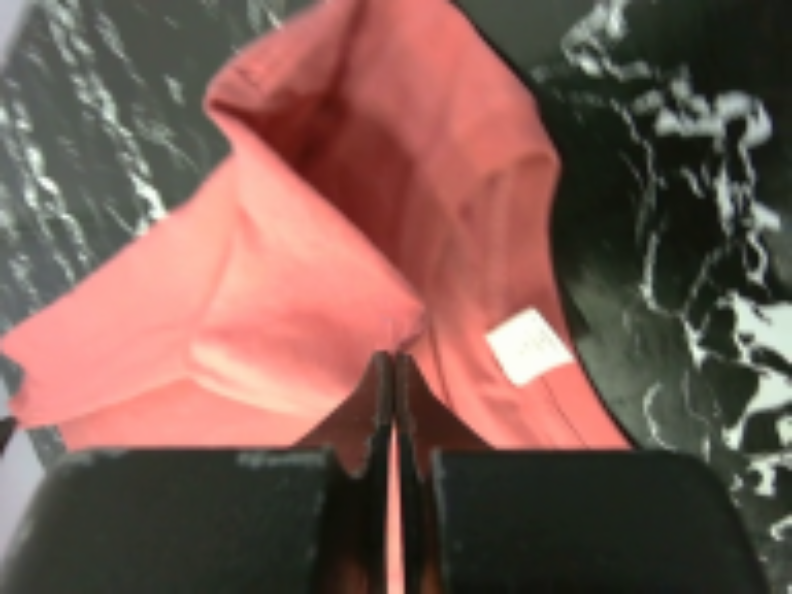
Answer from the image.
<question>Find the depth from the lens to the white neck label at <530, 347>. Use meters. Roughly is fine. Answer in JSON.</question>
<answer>{"result_m": 0.21}</answer>
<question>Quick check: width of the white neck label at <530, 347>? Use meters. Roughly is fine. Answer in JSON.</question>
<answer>{"result_m": 0.03}</answer>
